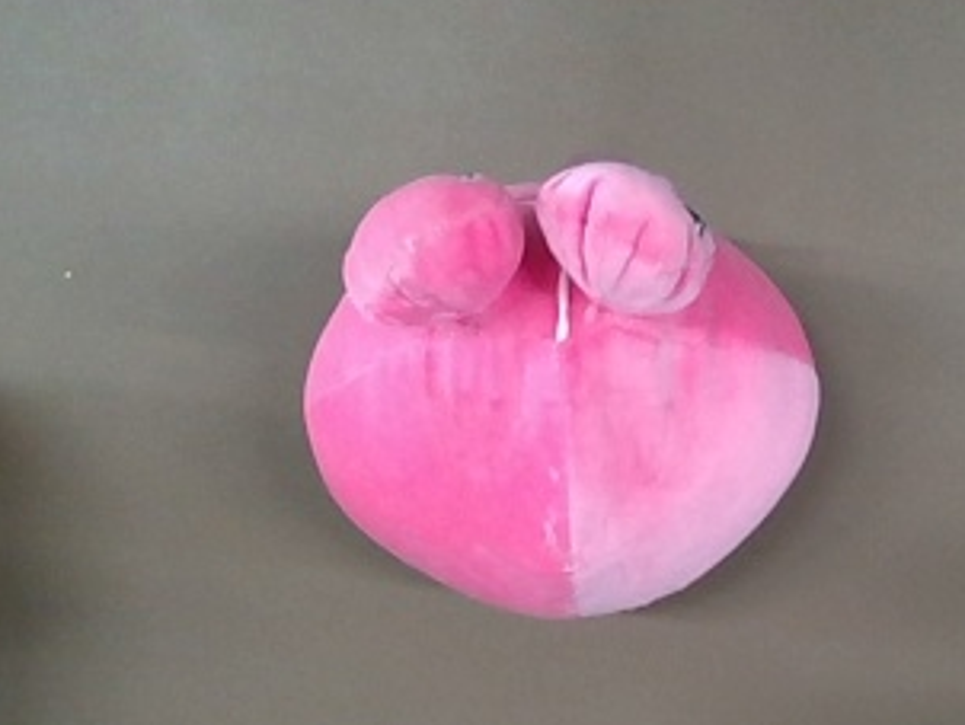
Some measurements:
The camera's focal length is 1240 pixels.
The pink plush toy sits 0.396 m from the camera.
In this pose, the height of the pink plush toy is 0.177 m.
